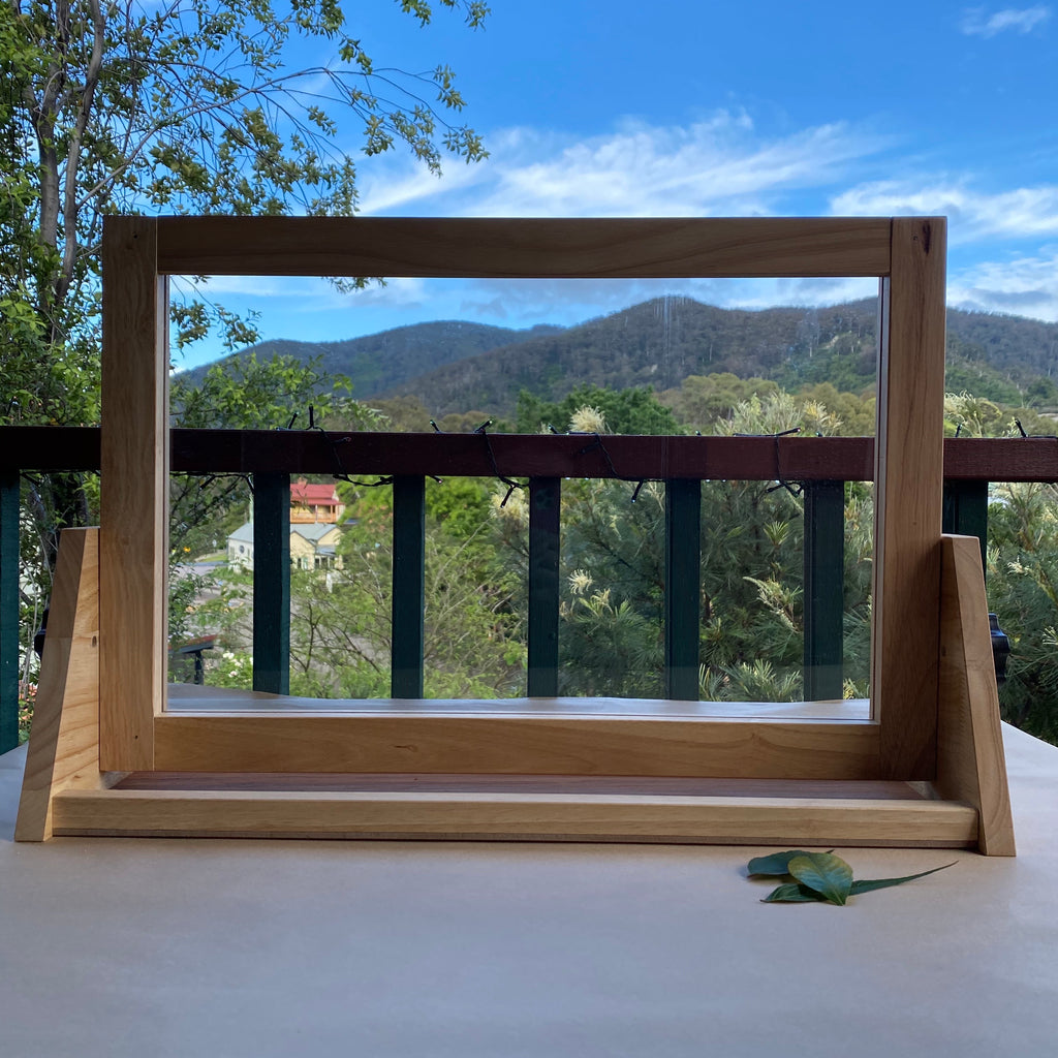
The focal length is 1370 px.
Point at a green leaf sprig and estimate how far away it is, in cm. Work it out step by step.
Pixel: (818, 878)
Edge pixels: (750, 874), (954, 866)
Size in pixels = sqrt((954 - 750)^2 + (874 - 866)^2) = 204 px
Physical size ≈ 13.0 cm
Distance from the camera = focal length * physical size / size in pixels = 1370 * 13.0 / 204 = 87.3 cm
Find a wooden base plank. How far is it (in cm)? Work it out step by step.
Pixel: (518, 814)
Edge pixels: (54, 814), (974, 821)
Size in pixels = sqrt((974 - 54)^2 + (821 - 814)^2) = 920 px
Physical size ≈ 63.2 cm
Distance from the camera = focal length * physical size / size in pixels = 1370 * 63.2 / 920 = 94.1 cm
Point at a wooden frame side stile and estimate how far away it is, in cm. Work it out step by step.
Pixel: (133, 492)
Edge pixels: (129, 767), (137, 217)
Size in pixels = sqrt((137 - 129)^2 + (767 - 217)^2) = 550 px
Physical size ≈ 40.4 cm
Distance from the camera = focal length * physical size / size in pixels = 1370 * 40.4 / 550 = 100.6 cm
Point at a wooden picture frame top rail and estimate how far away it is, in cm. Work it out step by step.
Pixel: (524, 249)
Edge pixels: (159, 244), (889, 249)
Size in pixels = sqrt((889 - 159)^2 + (249 - 244)^2) = 730 px
Physical size ≈ 54.1 cm
Distance from the camera = focal length * physical size / size in pixels = 1370 * 54.1 / 730 = 101.5 cm
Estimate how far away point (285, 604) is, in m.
1.072
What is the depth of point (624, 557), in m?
1.070
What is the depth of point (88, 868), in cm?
89.3
